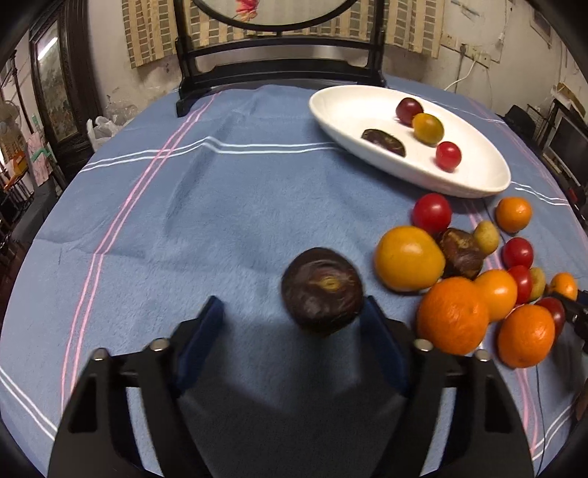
Question: Q: distance between the white oval ceramic dish at <404, 166> and the blue striped tablecloth at <184, 221>?
1) 0.077 metres
2) 0.166 metres
Answer: 2) 0.166 metres

Question: what depth is the blue striped tablecloth at <184, 221> at
1) 0.298 metres
2) 0.154 metres
Answer: 2) 0.154 metres

Question: What's the camera's distance to the white oval ceramic dish at <404, 166>?
1) 0.253 metres
2) 0.142 metres
3) 0.452 metres
4) 0.079 metres
Answer: 2) 0.142 metres

